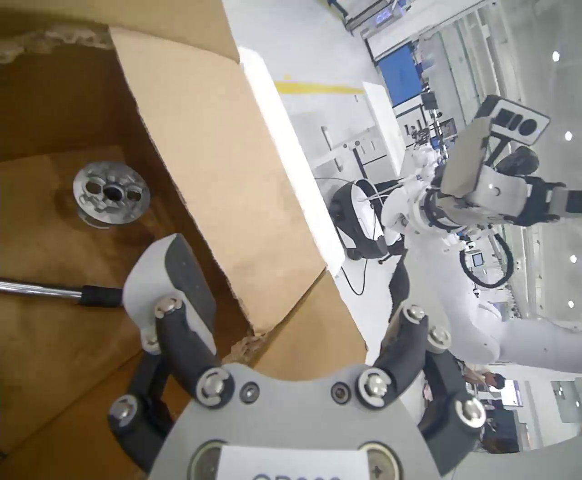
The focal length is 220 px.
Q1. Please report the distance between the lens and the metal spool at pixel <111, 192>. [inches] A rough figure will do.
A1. 7in.

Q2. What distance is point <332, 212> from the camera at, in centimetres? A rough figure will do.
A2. 196cm.

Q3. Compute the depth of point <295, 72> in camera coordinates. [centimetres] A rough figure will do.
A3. 212cm.

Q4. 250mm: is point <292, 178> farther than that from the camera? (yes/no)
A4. Yes.

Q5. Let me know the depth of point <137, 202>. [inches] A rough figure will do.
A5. 8in.

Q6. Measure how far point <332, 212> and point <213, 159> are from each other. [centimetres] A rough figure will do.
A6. 185cm.

